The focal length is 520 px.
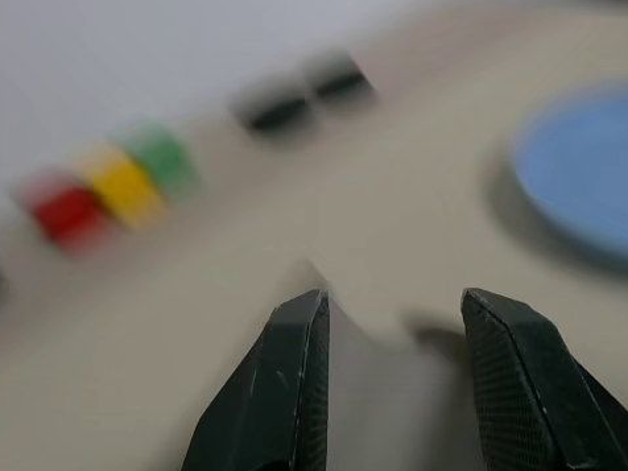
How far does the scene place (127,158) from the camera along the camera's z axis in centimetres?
46.7

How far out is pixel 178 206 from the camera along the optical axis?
46.6 centimetres

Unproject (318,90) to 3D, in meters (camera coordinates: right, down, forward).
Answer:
(0.006, -0.152, 0.556)

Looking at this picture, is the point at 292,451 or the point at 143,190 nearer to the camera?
the point at 292,451

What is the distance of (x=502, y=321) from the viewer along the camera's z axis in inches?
3.07

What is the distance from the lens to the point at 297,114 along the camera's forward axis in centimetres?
52.2

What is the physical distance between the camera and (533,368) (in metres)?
0.07

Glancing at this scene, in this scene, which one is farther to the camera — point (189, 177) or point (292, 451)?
point (189, 177)

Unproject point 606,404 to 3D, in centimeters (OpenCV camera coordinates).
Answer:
(3.7, 2.1, 6.2)

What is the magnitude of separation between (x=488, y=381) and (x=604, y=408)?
2.1 cm

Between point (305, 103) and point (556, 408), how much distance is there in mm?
501

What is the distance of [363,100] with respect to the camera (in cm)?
55.3

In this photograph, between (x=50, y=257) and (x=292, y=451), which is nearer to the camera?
(x=292, y=451)

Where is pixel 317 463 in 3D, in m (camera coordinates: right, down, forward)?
(0.000, 0.031, 0.070)

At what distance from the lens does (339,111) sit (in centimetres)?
54.4

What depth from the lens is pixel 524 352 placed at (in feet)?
0.23

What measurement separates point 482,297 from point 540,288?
211mm

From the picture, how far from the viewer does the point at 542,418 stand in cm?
6.1
